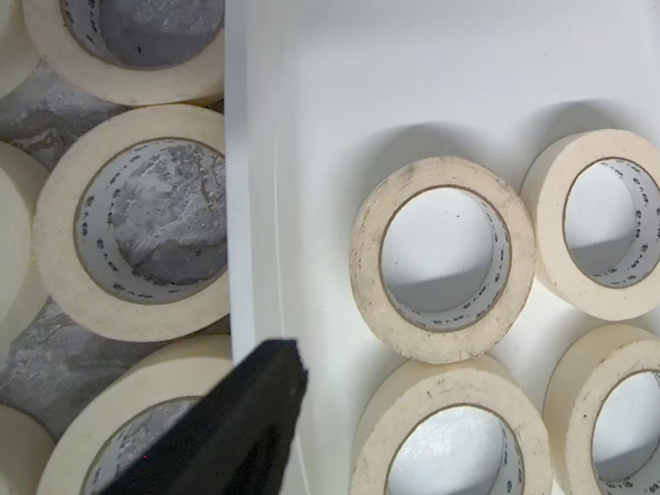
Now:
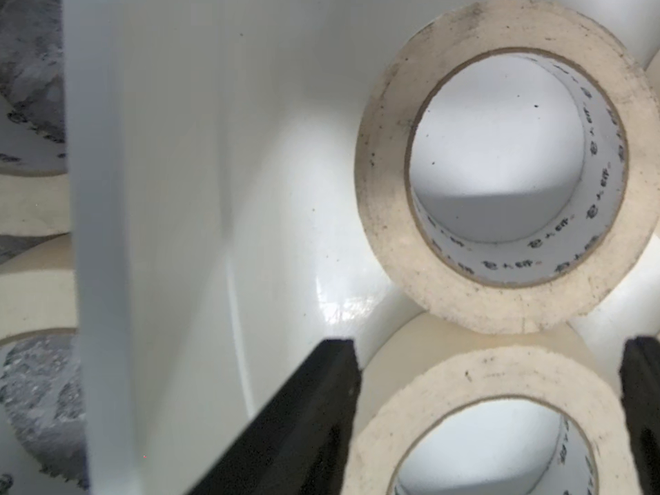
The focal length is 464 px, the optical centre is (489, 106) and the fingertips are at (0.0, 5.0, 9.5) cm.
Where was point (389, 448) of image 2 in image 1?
[383, 451]
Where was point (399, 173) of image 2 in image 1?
[376, 269]
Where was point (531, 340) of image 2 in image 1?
[466, 365]
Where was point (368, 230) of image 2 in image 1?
[360, 307]
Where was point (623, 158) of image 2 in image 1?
[508, 240]
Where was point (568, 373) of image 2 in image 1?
[492, 383]
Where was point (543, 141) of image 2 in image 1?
[466, 238]
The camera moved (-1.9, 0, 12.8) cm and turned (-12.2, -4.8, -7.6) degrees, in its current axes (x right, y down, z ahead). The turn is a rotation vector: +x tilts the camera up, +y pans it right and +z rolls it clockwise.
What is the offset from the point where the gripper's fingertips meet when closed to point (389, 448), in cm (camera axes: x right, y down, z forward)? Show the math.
Same point in image 1: (383, 451)
Lens distortion: small
Without the rotation = (383, 451) rotated by (12.2, 4.8, 7.6) degrees = (400, 301)
Parallax in y = 301 - 448 = -147 px
Pixels from centre = 301 - 106 = 195 px
Depth = (focal length × move down - pixels from centre × move ahead) / parallax = (464 × 0 - 195 × 12.8) / (-147) = (0 - 2496) / (-147) = -2496 / (-147) = 17.0 cm
Right of the camera ≈ -3.7 cm
Down from the camera ≈ 11.8 cm
From the fingertips = (right, down, depth) - fingertips = (-3.7, 11.8, 17.0) - (0.0, 5.0, 9.5) = (-3.7, 6.8, 7.5) cm
Between the fingers? no
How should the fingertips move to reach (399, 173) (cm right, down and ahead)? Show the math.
Same point in image 1: (376, 269)
Lens distortion: small, but non-square pixels can throw off triangulation
Estimated depth ≈ 15.2 cm
Right of the camera = (x - centre x) × depth / focal length = (399 - 489) × 15.2 / 464 = -2.9 cm
Down from the camera = (y - centre y) × depth / focal length = (173 - 106) × 15.2 / 464 = 2.2 cm
From the fingertips = (right, down, depth) - fingertips = (-2.9, 2.2, 15.2) - (0.0, 5.0, 9.5) = (-2.9, -2.8, 5.7) cm
Between the fingers? no
